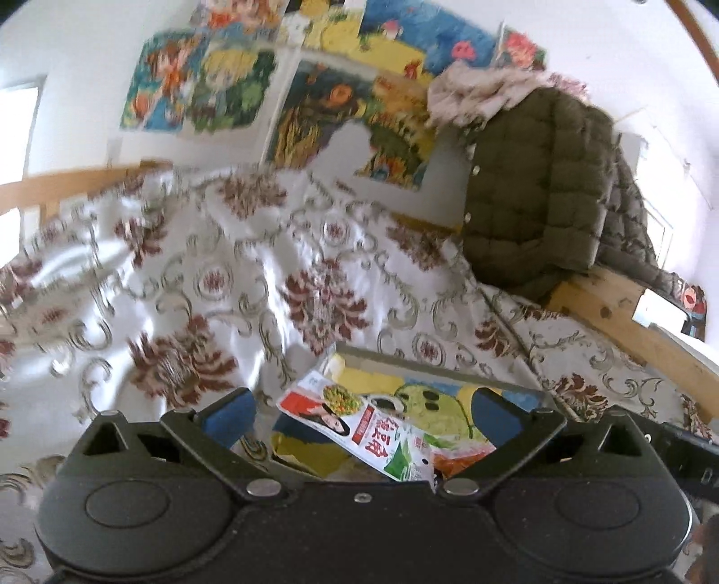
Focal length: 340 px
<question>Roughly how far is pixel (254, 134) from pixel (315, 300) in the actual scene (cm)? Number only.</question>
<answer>68.6</answer>
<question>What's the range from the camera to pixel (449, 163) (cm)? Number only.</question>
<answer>106.7</answer>
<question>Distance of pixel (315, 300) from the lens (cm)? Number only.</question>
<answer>54.5</answer>
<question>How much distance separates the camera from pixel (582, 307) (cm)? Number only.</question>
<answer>62.4</answer>
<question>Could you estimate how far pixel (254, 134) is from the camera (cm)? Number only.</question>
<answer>89.9</answer>
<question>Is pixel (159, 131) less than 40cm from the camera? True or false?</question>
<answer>false</answer>
